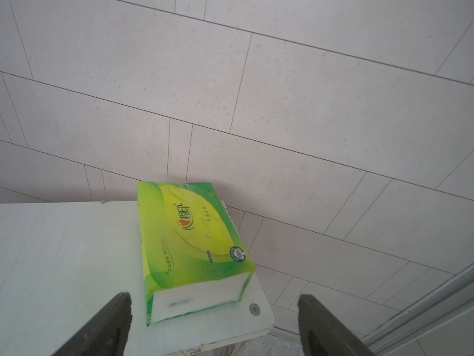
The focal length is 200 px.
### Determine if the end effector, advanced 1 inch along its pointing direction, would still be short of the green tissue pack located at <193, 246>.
Yes.

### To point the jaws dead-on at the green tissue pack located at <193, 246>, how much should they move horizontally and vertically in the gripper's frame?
Aligning the claw with the green tissue pack located at <193, 246> in the tool frame takes 20 millimetres left and 41 millimetres down.

